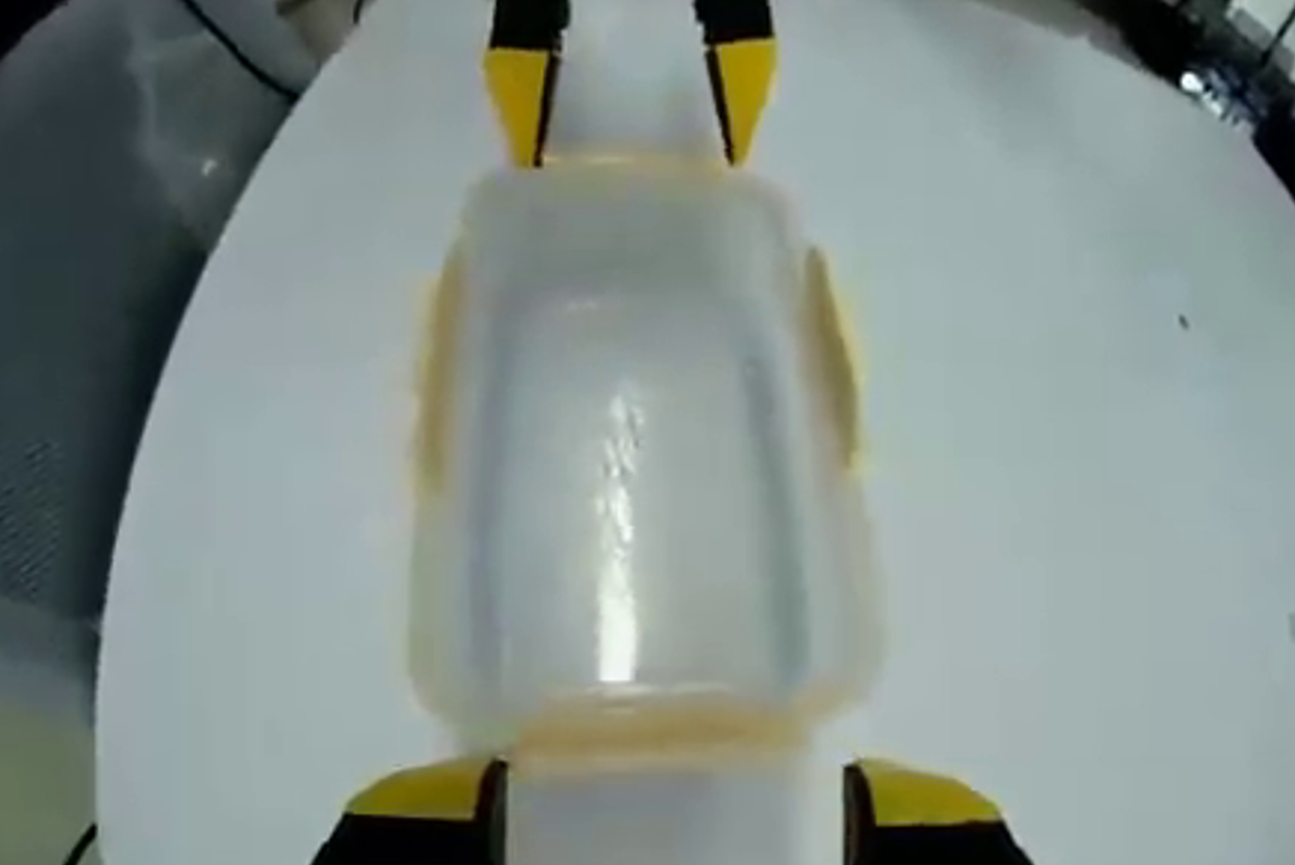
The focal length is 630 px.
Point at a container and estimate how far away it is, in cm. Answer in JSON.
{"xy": [628, 477], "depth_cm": 22.2}
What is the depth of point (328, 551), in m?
0.202
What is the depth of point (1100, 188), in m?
0.343
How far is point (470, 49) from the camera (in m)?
0.336
